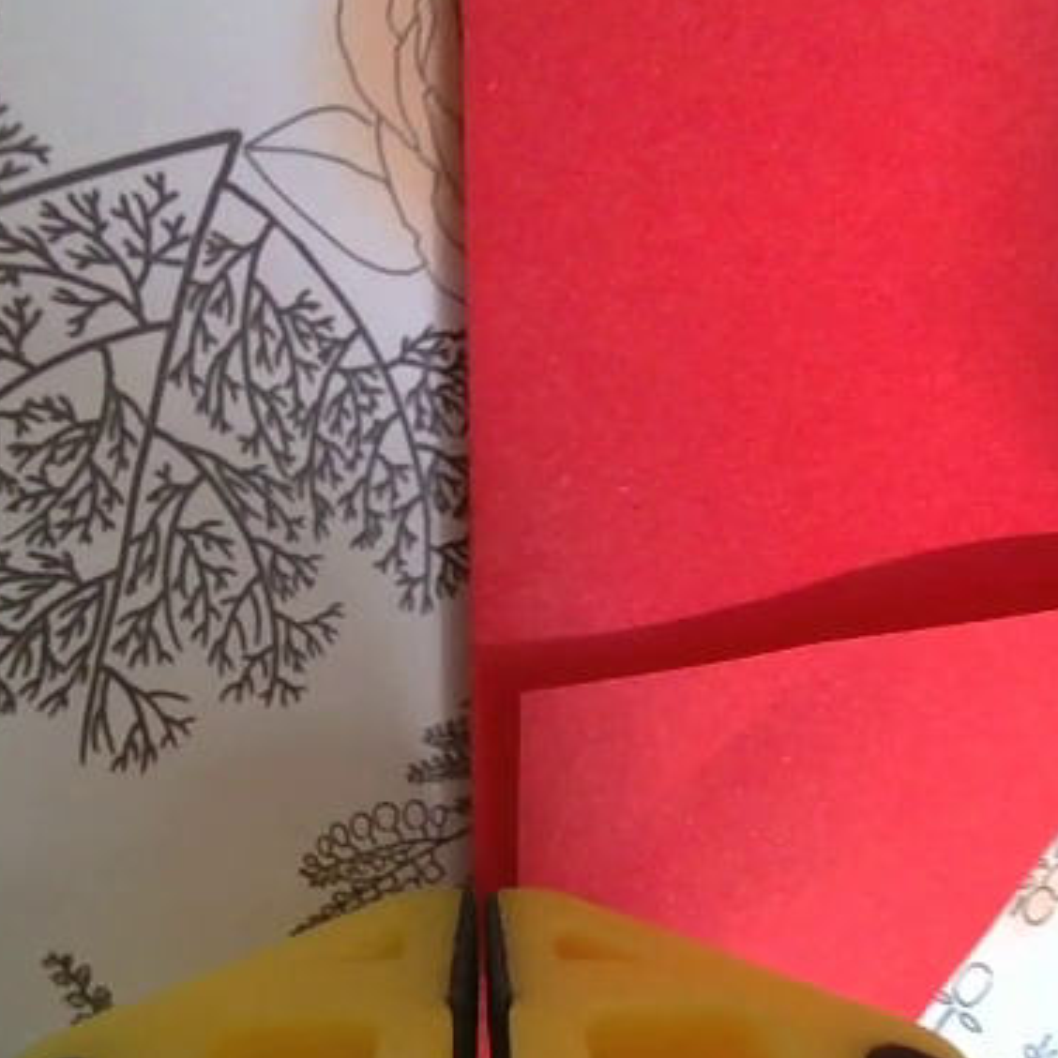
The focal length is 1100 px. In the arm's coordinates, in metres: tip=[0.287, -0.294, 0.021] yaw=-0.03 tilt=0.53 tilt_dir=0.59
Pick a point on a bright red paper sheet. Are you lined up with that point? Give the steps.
Bright red paper sheet: pixel (868, 158)
Going straight down, the gripper lands at: (457, 907)
Error right in the picture ≈ 0.042 m
Error up in the picture ≈ 0.067 m
Picture right, in the arm's axes = (cos(yaw), sin(yaw)) = (cos(-0.03), sin(-0.03)) = (1.000, -0.030)
Picture up, in the arm's axes = (-sin(yaw), cos(yaw)) = (0.030, 1.000)
Move = error right × picture right + error up × picture up = 0.042 × (1.000, -0.030) + 0.067 × (0.030, 1.000) = (0.044, 0.066) m
Goal = tip + move = (0.287, -0.294) + (0.044, 0.066) = (0.331, -0.228) m
Length of the move = √(0.044² + 0.066²) = 0.079 m
Lined up (within 0.02 m)? 0.079 ≥ 0.02, so no
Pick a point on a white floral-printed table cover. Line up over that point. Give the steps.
White floral-printed table cover: pixel (12, 370)
Going straight down, the gripper lands at: (457, 907)
Error right in the picture ≈ -0.033 m
Error up in the picture ≈ 0.049 m
Picture right, in the arm's axes = (cos(yaw), sin(yaw)) = (cos(-0.03), sin(-0.03)) = (1.000, -0.030)
Picture up, in the arm's axes = (-sin(yaw), cos(yaw)) = (0.030, 1.000)
Move = error right × picture right + error up × picture up = -0.033 × (1.000, -0.030) + 0.049 × (0.030, 1.000) = (-0.032, 0.050) m
Goal = tip + move = (0.287, -0.294) + (-0.032, 0.050) = (0.255, -0.244) m
Length of the move = √((-0.032)² + 0.050²) = 0.059 m
Already lined up (within 0.02 m)? 0.059 ≥ 0.02, so no
